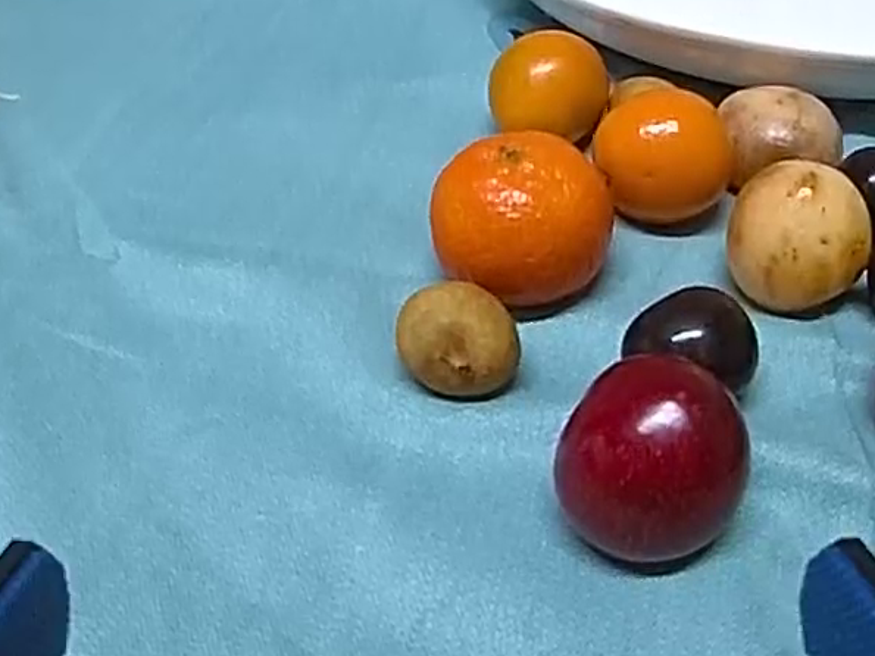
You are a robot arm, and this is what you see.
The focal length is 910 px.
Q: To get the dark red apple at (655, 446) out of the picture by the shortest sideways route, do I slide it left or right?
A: right
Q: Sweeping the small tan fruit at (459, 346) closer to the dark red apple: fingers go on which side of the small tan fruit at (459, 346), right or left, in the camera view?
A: left
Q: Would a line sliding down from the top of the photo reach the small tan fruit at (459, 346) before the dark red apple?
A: yes
